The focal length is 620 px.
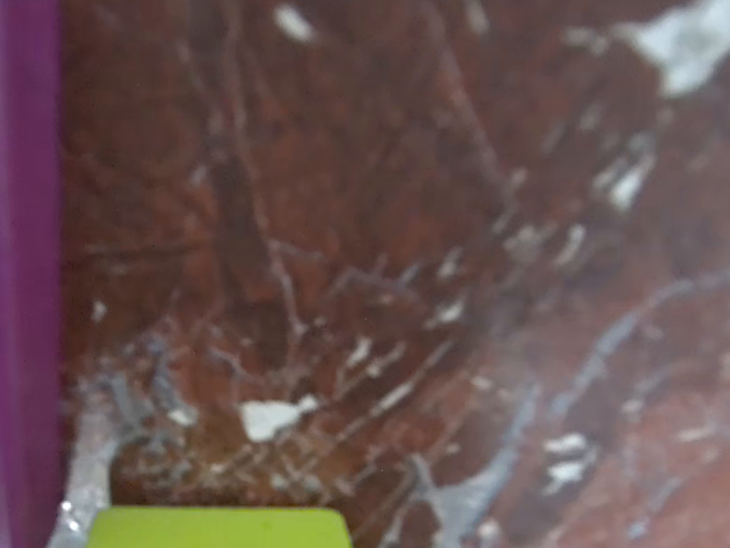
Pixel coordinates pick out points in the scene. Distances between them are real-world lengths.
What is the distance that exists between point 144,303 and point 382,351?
0.99 inches

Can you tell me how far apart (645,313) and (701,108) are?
1.8 cm

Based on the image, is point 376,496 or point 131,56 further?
point 376,496

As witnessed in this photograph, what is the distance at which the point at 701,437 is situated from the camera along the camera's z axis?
76 mm

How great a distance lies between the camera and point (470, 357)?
0.069 meters

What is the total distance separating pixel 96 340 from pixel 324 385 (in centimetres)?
2.5

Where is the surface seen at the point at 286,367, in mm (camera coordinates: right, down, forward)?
(-9, 9, 66)

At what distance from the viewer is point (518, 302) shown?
6.7 centimetres

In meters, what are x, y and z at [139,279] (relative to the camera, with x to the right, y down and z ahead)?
(-0.023, 0.000, 0.060)

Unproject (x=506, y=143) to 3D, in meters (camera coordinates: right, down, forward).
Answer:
(0.011, -0.010, 0.062)

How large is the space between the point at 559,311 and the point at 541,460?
0.057 ft

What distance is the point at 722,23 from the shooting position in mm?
61

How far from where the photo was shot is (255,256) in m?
0.061

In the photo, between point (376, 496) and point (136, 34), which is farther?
point (376, 496)

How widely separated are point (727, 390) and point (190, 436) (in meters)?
0.057

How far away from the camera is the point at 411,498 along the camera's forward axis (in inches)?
2.93

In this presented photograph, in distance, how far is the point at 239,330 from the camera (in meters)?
0.064

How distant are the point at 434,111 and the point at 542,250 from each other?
0.055 feet

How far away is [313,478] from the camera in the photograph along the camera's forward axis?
0.072 metres

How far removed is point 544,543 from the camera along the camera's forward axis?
0.260ft
